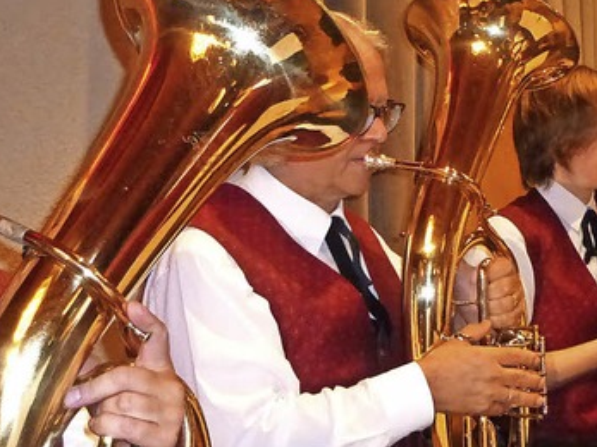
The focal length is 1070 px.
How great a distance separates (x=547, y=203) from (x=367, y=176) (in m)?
0.75

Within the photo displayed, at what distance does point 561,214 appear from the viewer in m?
2.37

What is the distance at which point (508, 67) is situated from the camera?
193 cm

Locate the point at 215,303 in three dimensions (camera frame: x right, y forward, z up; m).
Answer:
(-0.11, 1.49, -0.11)

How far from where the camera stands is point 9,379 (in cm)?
89

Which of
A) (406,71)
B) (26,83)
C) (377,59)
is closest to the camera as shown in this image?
(377,59)

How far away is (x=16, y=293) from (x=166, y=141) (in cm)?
21

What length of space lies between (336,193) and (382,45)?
0.28 m

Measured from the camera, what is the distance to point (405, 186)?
8.62 feet

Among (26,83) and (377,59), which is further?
(26,83)

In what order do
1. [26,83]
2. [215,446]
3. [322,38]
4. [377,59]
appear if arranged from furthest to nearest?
[26,83] > [377,59] > [215,446] > [322,38]

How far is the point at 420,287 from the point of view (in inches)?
65.6

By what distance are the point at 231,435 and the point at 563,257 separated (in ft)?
3.57

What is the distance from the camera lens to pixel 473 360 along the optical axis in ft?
5.15

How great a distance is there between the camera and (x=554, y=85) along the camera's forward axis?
245cm

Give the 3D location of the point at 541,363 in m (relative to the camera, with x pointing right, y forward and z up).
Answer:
(0.38, 1.69, -0.22)

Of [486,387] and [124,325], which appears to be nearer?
[124,325]

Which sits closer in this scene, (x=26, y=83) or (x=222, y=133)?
(x=222, y=133)

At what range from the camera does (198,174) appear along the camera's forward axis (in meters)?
1.05

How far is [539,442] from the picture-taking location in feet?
7.01

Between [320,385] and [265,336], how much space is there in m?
0.13

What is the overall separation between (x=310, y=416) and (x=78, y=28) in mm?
1077

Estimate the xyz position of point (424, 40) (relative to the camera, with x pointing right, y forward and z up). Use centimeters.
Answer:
(24, 202, 34)
